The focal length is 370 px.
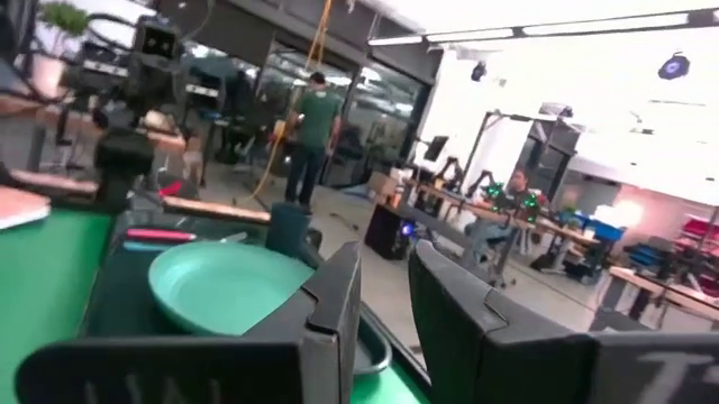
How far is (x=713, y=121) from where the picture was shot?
4.856 meters

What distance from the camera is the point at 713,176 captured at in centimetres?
488.4

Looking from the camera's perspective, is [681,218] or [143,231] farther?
[681,218]

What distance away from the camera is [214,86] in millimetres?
586

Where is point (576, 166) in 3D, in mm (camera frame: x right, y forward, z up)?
(3383, 5552, 526)

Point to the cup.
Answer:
(288,228)

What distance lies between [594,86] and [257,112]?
4691 millimetres

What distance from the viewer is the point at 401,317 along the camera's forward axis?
275.8cm

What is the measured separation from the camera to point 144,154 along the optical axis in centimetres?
64.4

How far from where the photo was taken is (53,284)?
42.3cm

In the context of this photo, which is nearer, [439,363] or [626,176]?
[439,363]

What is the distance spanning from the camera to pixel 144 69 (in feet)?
1.626

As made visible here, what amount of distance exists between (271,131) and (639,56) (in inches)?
187.99

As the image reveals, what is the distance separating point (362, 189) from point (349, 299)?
6021 millimetres

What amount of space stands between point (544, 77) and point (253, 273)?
18.164ft

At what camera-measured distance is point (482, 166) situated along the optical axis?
4829mm

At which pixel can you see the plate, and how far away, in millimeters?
(225, 285), 537 millimeters

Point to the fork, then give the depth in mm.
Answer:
[157,233], 638 mm

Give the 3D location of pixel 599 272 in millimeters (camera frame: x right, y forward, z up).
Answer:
(3829, 5689, -1128)

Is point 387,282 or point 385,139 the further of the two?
point 385,139
